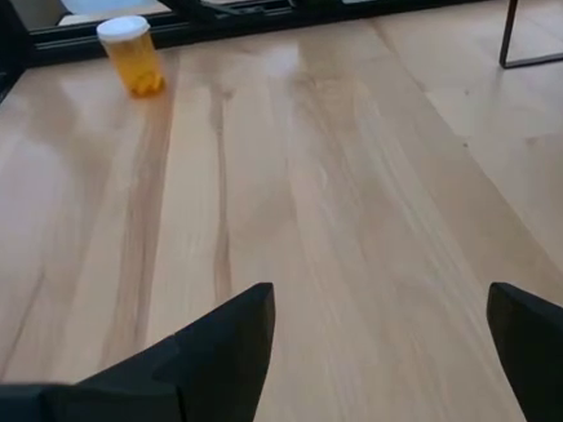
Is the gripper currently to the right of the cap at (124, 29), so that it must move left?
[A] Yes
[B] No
A
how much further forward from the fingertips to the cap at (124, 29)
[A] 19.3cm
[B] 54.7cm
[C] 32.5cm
C
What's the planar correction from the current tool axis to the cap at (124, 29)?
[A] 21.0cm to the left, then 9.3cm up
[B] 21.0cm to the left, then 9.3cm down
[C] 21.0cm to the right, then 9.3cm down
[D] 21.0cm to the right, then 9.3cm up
A
